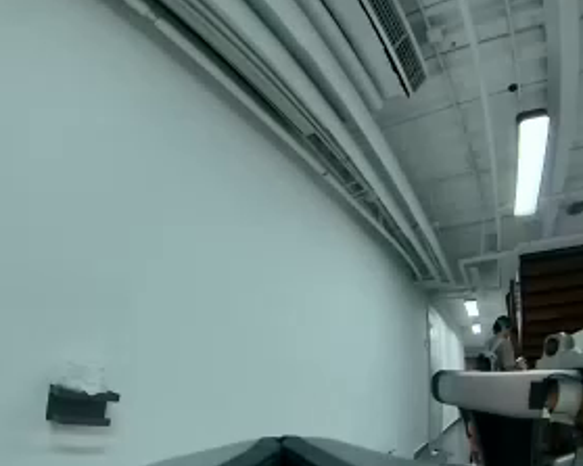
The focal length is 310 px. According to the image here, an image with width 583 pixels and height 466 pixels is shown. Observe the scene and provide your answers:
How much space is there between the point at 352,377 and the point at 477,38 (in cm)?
223.5

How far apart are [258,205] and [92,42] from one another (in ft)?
3.335

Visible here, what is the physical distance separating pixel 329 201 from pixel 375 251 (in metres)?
0.852

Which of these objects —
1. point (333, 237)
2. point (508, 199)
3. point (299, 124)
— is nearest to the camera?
point (299, 124)

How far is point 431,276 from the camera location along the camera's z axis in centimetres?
379.4

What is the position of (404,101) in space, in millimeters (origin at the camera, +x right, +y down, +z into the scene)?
(746, -887, 2037)

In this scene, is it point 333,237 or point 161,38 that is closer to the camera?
point 161,38

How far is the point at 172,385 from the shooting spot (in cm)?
94.6

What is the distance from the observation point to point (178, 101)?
51.76 inches

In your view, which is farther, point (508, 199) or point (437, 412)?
point (437, 412)

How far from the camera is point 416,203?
240.2 cm

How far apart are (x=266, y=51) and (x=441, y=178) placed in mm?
1939

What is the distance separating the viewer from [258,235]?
5.071 feet

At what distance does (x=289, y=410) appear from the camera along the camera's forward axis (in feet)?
4.623

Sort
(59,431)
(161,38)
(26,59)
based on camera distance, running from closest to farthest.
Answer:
(59,431) → (26,59) → (161,38)

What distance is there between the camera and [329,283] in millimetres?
2032

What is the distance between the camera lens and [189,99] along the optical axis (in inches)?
54.03

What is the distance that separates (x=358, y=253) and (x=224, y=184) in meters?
1.448

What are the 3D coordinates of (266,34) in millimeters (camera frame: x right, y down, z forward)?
(-97, -875, 1308)

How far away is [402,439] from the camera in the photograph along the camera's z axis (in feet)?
8.823

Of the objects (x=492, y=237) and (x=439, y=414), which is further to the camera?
(x=439, y=414)

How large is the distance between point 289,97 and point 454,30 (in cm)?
98.3

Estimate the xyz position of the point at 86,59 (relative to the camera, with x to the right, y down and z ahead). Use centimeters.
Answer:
(-71.8, -65.9, 97.3)
